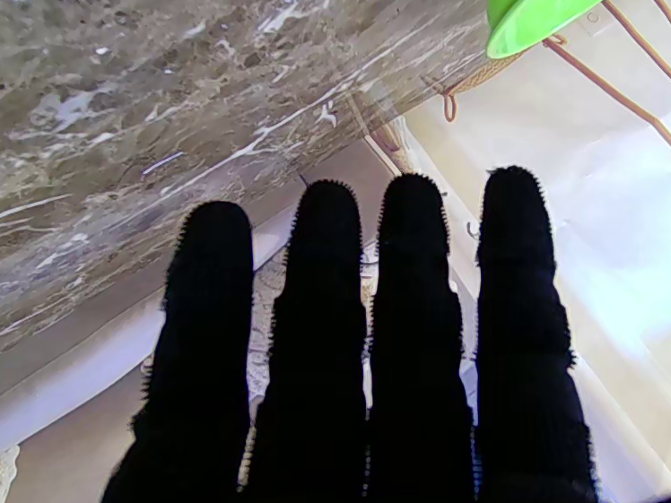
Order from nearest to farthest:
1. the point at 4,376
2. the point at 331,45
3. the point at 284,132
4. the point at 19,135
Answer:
the point at 19,135, the point at 331,45, the point at 284,132, the point at 4,376

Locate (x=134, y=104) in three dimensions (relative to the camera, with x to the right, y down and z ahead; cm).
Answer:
(-8.9, -6.6, 23.1)

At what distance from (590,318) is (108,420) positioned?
1.653 ft

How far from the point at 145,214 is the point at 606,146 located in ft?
1.728

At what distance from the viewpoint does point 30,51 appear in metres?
0.168

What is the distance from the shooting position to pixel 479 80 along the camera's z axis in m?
0.569

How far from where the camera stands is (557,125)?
22.85 inches

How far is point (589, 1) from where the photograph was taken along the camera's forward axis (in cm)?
31.9

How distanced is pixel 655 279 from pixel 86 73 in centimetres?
58.7

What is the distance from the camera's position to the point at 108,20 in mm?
172

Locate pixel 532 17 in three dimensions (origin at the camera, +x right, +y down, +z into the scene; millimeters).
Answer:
(128, -153, 302)

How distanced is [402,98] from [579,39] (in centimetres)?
31.2

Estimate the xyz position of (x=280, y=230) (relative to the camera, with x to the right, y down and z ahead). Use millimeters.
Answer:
(-55, -22, 524)

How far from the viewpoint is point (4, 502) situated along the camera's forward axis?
1.531ft

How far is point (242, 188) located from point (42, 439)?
295 mm

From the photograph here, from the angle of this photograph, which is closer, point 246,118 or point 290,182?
point 246,118

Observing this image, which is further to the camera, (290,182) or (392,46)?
(290,182)

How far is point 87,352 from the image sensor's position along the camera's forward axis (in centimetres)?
49.2

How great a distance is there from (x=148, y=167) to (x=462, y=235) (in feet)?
1.152

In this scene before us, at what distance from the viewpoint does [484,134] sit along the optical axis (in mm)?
576

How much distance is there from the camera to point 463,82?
1.820 feet

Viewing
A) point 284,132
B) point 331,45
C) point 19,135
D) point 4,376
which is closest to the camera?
point 19,135

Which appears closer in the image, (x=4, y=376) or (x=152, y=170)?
(x=152, y=170)
